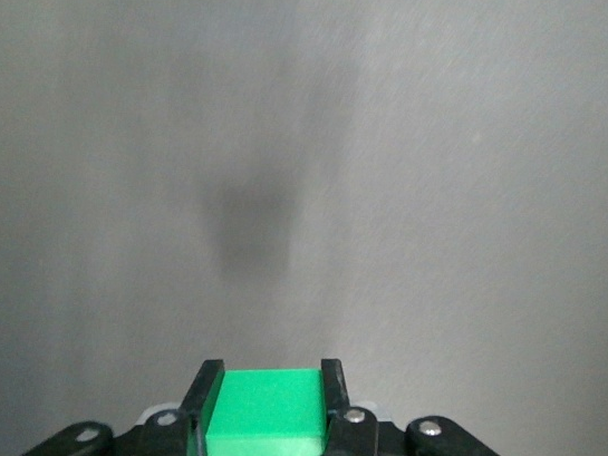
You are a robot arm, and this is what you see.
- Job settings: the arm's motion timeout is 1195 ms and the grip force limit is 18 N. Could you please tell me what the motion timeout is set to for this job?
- 1195 ms.
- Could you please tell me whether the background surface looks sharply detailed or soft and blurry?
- Soft and blurry.
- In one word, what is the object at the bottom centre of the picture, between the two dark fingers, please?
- Block
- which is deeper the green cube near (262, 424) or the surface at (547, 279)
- The surface at (547, 279).
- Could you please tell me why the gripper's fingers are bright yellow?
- They aren't yellow; they're black.
